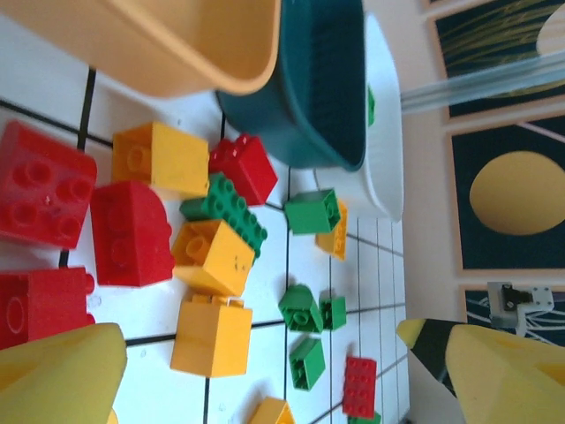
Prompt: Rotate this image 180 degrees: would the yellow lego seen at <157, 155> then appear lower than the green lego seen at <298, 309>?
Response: yes

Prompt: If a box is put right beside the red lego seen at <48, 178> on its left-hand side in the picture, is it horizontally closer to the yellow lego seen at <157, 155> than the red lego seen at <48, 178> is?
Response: no

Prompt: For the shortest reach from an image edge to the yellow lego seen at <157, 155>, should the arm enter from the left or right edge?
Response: left

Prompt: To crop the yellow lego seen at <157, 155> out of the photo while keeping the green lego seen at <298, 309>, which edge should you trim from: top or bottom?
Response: top

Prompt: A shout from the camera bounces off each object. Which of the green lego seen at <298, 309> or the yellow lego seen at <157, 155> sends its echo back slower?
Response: the green lego

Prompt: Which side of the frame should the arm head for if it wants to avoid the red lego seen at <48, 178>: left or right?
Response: right

